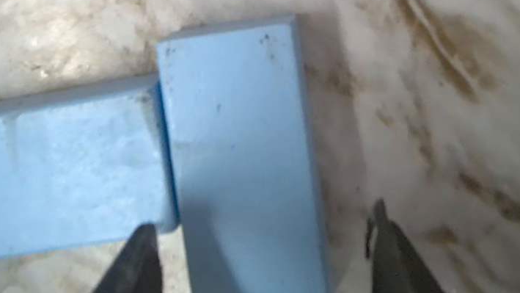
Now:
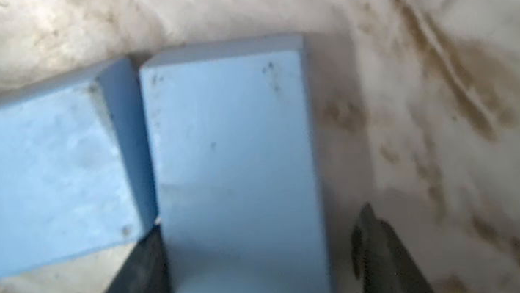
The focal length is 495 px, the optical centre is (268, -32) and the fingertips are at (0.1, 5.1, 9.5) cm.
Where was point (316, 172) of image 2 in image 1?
[307, 128]
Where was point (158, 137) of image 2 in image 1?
[171, 101]
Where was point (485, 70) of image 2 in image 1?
[466, 41]
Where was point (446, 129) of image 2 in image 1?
[433, 94]
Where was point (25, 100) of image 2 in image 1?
[84, 100]
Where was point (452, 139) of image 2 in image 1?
[439, 102]
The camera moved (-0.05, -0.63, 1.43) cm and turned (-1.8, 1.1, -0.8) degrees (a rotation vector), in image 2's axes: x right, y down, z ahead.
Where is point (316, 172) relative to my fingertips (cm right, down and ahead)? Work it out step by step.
Same point in image 1: (307, 128)
Lens distortion: small
Corrected for the turn = (307, 128) rotated by (1.8, -1.1, 0.8) degrees = (295, 111)
Disparity in y = 111 - 172 = -61 px
Pixels from centre = 111 - (-32) = 143 px
Depth = (focal length × move down - pixels from centre × move ahead) / disparity = (495 × (-0.63) - 143 × 1.43) / (-61) = (-311.85 - 204.49) / (-61) = -516.34 / (-61) = 8.5 cm
Right of the camera ≈ 0.8 cm
Down from the camera ≈ 3.2 cm
Offset = (right, down, depth) - fingertips = (0.8, 3.2, 8.5) - (0.1, 5.1, 9.5) = (0.7, -1.9, -1.0) cm
Between the fingers? no
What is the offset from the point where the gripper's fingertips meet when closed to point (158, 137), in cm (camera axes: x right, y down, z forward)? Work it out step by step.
Same point in image 1: (171, 101)
Lens distortion: small
Corrected for the turn = (171, 101) rotated by (1.8, -1.1, 0.8) degrees = (160, 84)
Disparity in y = 84 - 137 = -53 px
Pixels from centre = 84 - (-32) = 116 px
Depth = (focal length × move down - pixels from centre × move ahead) / disparity = (495 × (-0.63) - 116 × 1.43) / (-53) = (-311.85 - 165.88) / (-53) = -477.73 / (-53) = 9.0 cm
Right of the camera ≈ -2.0 cm
Down from the camera ≈ 2.9 cm
Offset = (right, down, depth) - fingertips = (-2.0, 2.9, 9.0) - (0.1, 5.1, 9.5) = (-2.1, -2.2, -0.5) cm
Between the fingers? no
